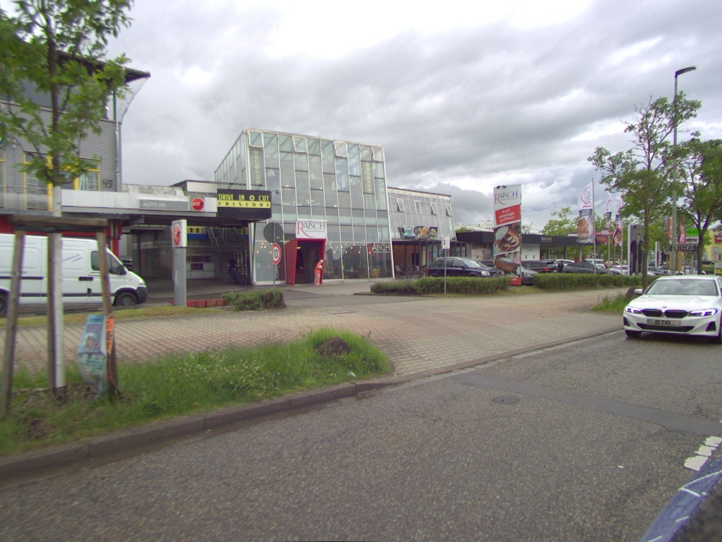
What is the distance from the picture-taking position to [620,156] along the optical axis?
18616 millimetres

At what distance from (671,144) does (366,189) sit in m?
20.4

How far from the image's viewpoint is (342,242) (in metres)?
33.2

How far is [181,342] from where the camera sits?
7.44m

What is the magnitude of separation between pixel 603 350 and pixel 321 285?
21290mm

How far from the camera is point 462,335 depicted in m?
9.66

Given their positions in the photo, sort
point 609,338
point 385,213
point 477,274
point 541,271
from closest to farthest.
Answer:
point 609,338 < point 477,274 < point 541,271 < point 385,213

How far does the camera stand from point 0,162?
20.7 metres

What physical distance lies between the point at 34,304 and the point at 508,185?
74.8 ft

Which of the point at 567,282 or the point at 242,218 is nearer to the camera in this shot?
the point at 567,282

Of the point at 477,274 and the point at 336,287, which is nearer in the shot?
the point at 477,274

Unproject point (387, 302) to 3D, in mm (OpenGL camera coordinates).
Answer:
(894, -1036, -15539)

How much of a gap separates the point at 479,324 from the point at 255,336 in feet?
18.5

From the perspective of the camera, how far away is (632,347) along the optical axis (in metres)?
9.33

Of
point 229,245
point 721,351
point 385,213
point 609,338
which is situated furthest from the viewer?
point 229,245

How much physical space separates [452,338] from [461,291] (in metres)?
11.1

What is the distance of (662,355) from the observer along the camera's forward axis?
8309 millimetres

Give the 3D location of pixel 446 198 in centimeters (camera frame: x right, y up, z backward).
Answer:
(882, 728, -4705)

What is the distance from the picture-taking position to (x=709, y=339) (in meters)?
10.3

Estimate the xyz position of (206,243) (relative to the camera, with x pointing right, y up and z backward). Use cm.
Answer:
(-1326, 229, -3771)

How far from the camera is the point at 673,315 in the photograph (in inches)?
404

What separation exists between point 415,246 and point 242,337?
1473 inches

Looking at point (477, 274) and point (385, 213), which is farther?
point (385, 213)
